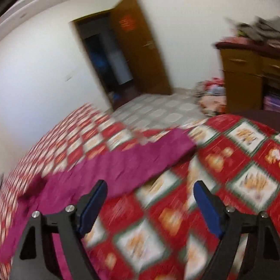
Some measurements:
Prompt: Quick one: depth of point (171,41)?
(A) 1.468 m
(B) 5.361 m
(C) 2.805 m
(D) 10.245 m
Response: A

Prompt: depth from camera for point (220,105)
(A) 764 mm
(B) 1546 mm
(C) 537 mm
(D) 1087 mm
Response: D

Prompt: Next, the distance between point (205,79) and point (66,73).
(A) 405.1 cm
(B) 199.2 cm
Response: B

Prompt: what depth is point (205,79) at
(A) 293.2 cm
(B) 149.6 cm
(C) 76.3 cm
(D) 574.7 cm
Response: B

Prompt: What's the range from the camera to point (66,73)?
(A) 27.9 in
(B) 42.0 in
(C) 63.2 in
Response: C

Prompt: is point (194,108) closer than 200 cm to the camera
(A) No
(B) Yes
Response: B

